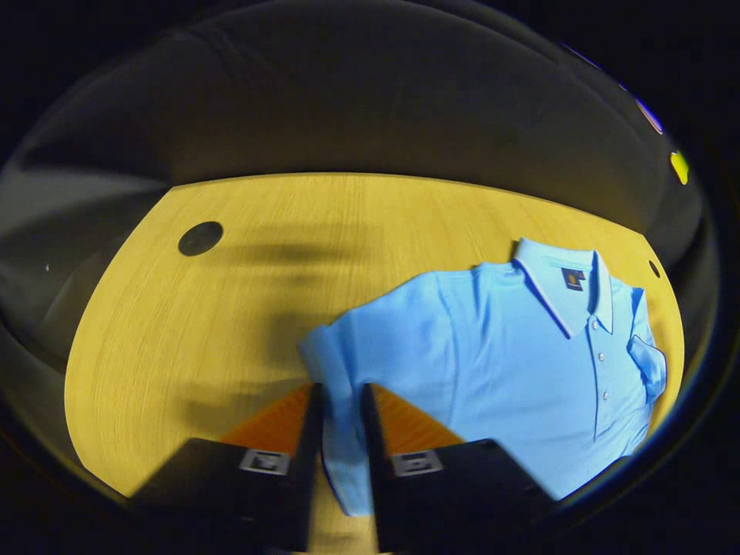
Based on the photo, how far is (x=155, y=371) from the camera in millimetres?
120

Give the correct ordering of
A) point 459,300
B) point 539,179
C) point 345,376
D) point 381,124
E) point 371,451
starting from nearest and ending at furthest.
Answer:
point 371,451, point 345,376, point 459,300, point 381,124, point 539,179

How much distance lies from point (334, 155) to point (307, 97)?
0.095 meters

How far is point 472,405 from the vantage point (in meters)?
0.135

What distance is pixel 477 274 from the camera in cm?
20.0

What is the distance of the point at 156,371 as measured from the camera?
120mm

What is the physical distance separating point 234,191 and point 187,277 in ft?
0.490

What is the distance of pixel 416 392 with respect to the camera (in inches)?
5.53

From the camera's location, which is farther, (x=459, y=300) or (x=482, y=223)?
(x=482, y=223)

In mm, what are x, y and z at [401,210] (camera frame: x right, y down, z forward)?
(34, -79, 249)

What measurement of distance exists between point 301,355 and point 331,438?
0.065m

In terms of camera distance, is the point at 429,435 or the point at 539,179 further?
the point at 539,179

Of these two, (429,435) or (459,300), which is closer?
(429,435)

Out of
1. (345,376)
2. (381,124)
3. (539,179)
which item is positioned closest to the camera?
(345,376)

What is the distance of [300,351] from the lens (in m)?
0.153

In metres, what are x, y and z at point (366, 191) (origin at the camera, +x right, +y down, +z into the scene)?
(-0.002, -0.112, 0.268)

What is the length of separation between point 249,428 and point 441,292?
16.5cm

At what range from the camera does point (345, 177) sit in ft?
0.939

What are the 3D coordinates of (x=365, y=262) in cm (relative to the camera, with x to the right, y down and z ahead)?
(-0.3, -1.4, 20.2)

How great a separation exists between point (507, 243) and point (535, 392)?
17.3cm

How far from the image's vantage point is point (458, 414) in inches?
5.13

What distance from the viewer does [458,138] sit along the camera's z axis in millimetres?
242

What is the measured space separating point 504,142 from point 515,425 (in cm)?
34.1
